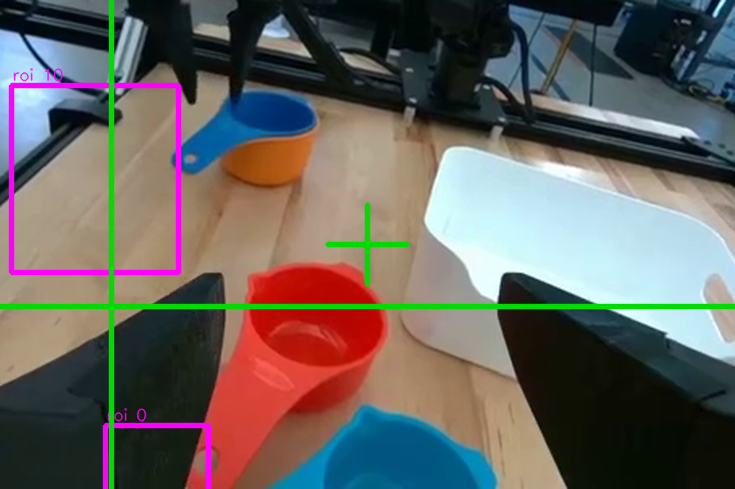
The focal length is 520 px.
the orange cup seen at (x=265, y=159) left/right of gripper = Left.
